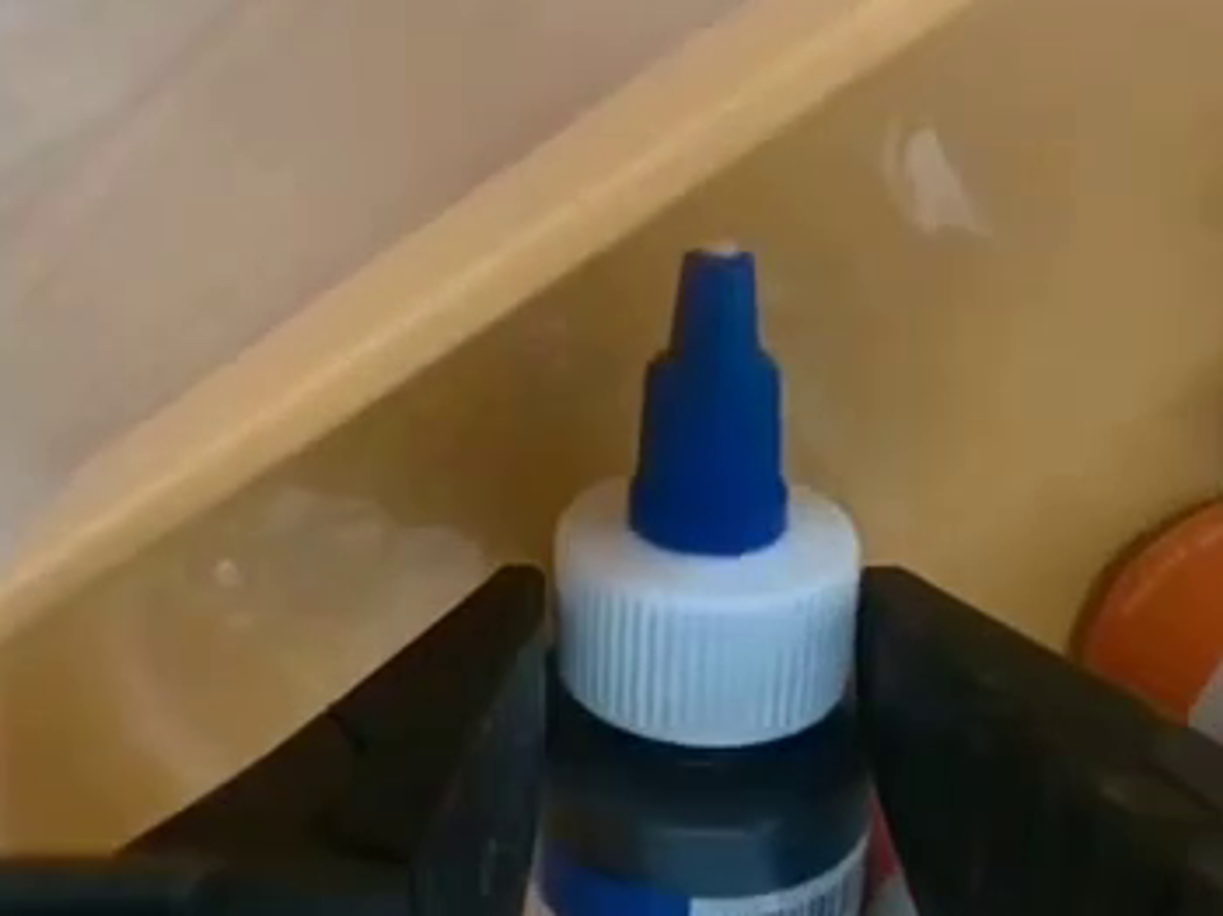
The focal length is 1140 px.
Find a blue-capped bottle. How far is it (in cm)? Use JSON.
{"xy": [707, 781], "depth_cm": 9.1}
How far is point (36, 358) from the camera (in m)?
0.107
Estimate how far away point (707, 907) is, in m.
0.090
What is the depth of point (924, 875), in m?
0.084
